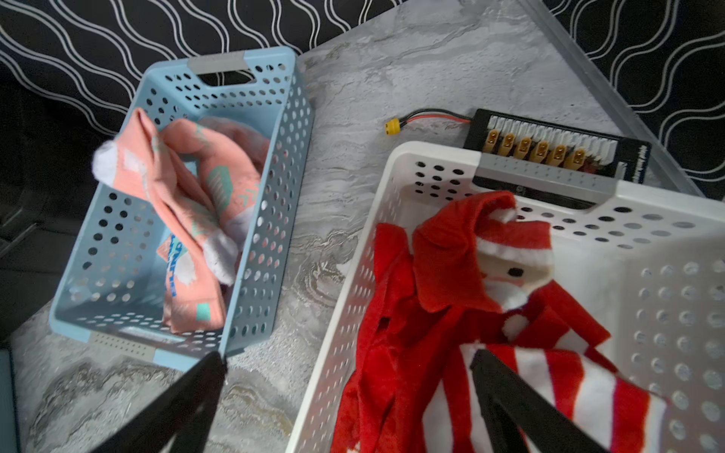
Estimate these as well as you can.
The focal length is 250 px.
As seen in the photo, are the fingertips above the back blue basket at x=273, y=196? no
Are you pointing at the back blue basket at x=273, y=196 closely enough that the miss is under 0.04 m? no
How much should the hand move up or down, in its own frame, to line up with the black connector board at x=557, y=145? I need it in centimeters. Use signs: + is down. -4.2
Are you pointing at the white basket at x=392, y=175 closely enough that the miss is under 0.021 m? no
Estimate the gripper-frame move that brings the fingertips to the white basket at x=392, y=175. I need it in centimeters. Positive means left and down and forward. -3.2, -2.7, 13.9
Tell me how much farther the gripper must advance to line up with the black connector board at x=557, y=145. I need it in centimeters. 17.8
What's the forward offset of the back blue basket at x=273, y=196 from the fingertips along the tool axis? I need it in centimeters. 17.6
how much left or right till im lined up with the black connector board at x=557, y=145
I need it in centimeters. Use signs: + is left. -18.8
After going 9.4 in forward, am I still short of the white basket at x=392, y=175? no
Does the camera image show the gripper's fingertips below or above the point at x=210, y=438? above
